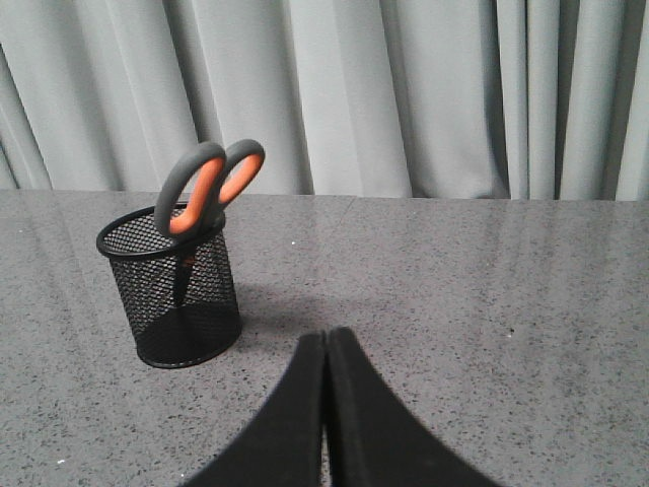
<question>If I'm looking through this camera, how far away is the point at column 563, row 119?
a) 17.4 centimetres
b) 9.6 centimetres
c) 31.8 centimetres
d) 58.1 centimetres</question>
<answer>d)</answer>
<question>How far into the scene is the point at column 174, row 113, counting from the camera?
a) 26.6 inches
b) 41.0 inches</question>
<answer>a)</answer>
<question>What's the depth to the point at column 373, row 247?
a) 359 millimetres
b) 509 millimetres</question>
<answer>b)</answer>
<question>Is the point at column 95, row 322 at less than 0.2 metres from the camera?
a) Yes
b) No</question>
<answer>b)</answer>
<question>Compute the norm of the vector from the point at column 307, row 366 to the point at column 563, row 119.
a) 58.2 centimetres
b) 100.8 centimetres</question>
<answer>a)</answer>
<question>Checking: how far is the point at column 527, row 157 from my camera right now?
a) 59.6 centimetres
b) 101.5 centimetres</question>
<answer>a)</answer>
